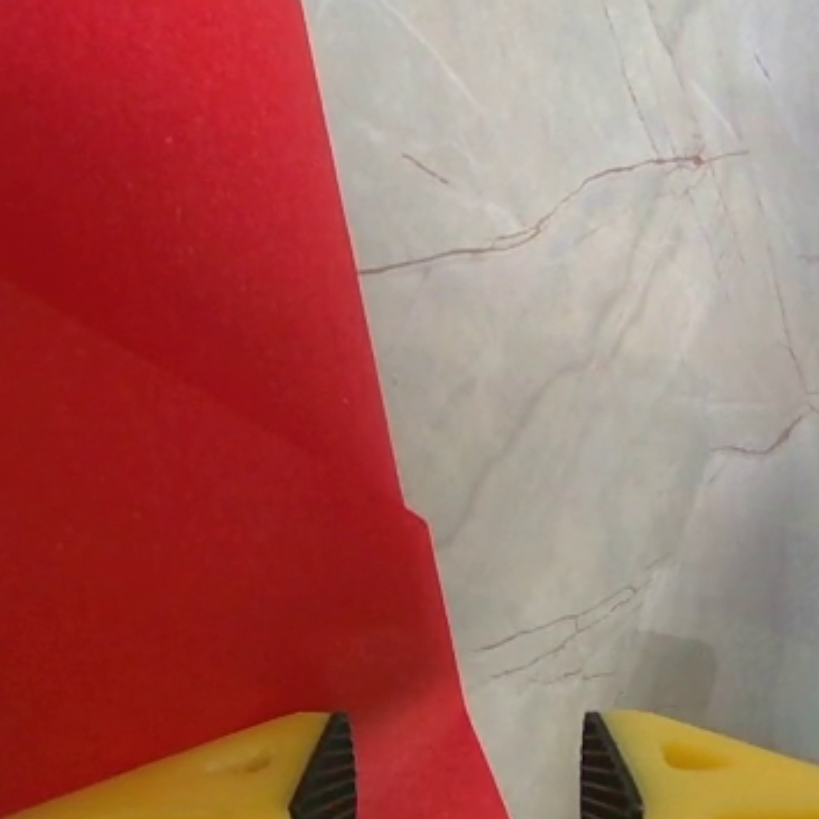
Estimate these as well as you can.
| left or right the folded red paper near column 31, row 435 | Left. |
